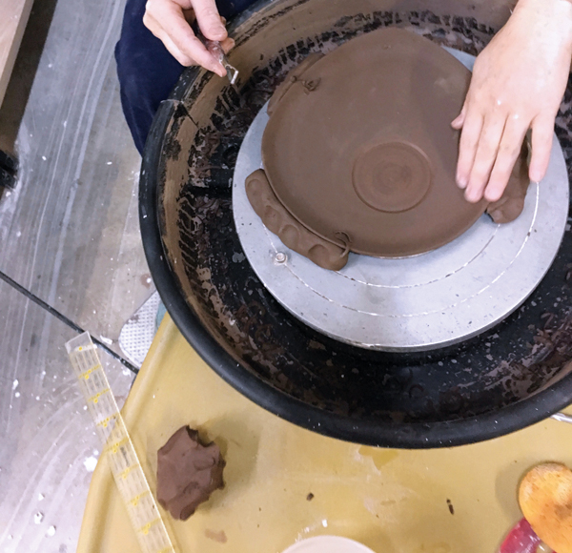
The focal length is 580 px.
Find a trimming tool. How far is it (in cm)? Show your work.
Location: (216, 52)
Opposite edges: (193, 23), (236, 78)
Apparent size = sqrt((236 - 193)^2 + (78 - 23)^2) = 70 px
True size: about 7.0 cm
Depth = focal length * true size / apparent size = 580 * 7.0 / 70 = 58.0 cm
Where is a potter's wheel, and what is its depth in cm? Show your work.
Location: (410, 282)
Opposite edges: (258, 274), (553, 259)
Apparent size = sqrt((553 - 258)^2 + (274 - 259)^2) = 295 px
True size: about 28.5 cm
Depth = focal length * true size / apparent size = 580 * 28.5 / 295 = 56.0 cm
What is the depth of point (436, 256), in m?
0.567
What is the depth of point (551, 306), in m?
0.584
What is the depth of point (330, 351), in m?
0.602
